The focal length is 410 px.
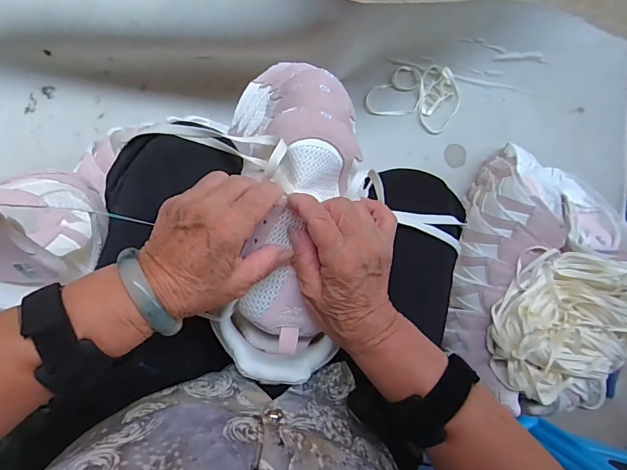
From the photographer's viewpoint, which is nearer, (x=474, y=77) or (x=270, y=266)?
(x=270, y=266)

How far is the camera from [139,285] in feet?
0.825

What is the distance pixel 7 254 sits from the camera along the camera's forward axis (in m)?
0.361

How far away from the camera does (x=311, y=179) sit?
0.345 m

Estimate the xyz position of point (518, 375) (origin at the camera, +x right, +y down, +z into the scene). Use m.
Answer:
(0.303, 0.211, 0.629)

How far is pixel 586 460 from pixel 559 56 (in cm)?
78.0

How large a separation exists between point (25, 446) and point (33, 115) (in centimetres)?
64.5

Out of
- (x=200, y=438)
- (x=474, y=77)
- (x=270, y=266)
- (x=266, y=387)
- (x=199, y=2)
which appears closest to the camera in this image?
(x=200, y=438)

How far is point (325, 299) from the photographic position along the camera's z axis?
305mm

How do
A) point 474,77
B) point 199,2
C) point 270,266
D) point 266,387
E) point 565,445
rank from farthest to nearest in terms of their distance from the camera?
point 474,77 → point 565,445 → point 199,2 → point 266,387 → point 270,266

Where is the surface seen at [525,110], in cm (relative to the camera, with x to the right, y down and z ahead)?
(46.5, -27.5, 93.3)

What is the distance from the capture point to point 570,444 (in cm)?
77.0

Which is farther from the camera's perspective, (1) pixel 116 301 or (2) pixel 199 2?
(2) pixel 199 2

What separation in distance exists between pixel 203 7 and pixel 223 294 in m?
0.556

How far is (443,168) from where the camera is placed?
85.6 centimetres

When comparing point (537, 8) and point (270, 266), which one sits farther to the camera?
point (537, 8)

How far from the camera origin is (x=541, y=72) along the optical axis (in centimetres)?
90.6

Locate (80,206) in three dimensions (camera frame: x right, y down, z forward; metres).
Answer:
(-0.188, -0.023, 0.316)

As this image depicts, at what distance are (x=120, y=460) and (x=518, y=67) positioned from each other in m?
0.992

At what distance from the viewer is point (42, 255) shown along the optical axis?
0.345 metres

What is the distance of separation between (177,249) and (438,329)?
0.892ft

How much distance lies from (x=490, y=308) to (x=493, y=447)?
42.9cm

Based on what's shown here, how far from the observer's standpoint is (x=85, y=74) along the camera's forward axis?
0.747 meters
